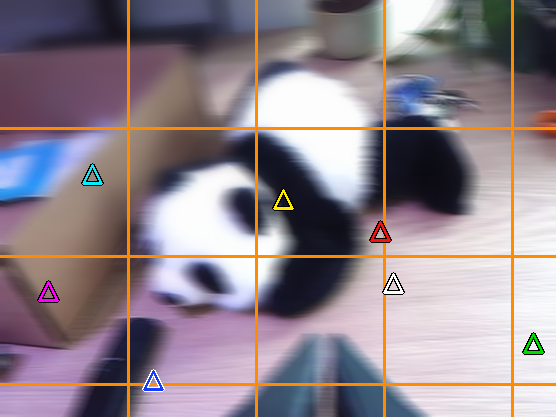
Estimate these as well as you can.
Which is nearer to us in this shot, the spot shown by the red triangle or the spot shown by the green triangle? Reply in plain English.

The spot shown by the green triangle, it seems.

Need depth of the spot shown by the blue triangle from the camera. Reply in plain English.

Somewhere near 234 mm.

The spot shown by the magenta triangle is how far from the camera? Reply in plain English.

Depth: 261 mm.

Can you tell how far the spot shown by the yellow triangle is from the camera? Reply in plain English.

Its depth is about 260 mm.

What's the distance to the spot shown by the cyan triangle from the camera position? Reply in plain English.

290 mm, roughly.

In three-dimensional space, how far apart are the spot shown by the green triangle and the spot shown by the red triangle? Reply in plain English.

roughly 97 mm

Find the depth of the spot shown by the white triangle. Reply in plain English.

Roughly 263 mm from the viewpoint.

